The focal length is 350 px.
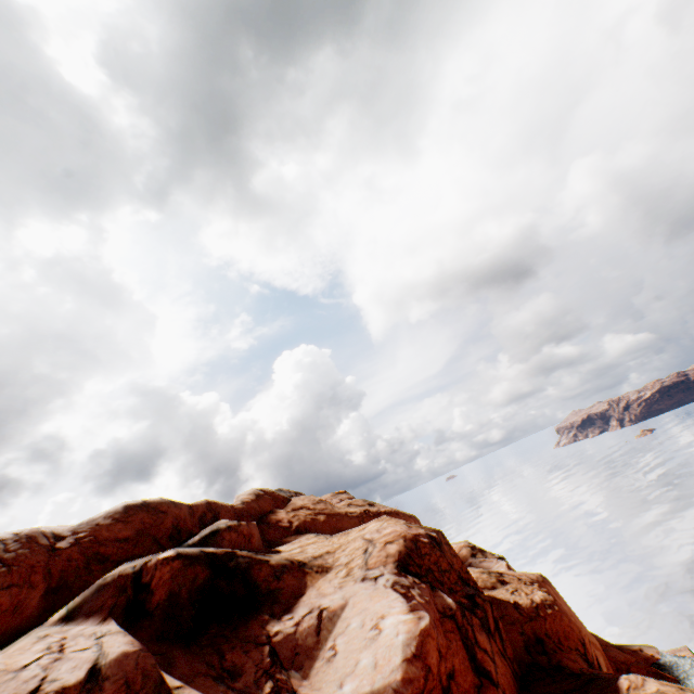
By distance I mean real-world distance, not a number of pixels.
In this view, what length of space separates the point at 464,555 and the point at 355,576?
31.6 metres

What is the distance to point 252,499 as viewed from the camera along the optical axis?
105ft

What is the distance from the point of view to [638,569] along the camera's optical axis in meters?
53.5

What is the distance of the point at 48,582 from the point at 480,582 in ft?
91.5

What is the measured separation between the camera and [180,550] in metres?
18.0

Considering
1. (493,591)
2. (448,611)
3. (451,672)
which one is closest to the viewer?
(451,672)

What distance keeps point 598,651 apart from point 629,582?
3314 cm

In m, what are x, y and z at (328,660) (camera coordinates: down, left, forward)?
(12.68, 0.77, 14.02)

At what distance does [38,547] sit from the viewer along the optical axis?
760 inches

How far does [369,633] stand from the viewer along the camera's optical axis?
46.7 ft

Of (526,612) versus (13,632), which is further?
(526,612)

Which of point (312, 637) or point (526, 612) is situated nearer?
point (312, 637)

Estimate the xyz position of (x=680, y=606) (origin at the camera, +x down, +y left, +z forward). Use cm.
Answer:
(3146, -4039, 4203)

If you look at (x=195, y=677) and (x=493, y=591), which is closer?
(x=195, y=677)

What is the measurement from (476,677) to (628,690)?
5.83 m

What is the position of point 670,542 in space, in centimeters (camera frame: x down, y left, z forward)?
(3196, -5285, 5666)

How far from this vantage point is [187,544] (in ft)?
67.1

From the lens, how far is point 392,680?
469 inches

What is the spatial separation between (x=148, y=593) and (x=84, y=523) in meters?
8.93

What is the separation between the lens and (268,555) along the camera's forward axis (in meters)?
20.5

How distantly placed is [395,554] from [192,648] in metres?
10.5

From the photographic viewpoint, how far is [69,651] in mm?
12602

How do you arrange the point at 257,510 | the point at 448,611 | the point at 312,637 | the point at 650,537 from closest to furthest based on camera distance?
the point at 312,637, the point at 448,611, the point at 257,510, the point at 650,537
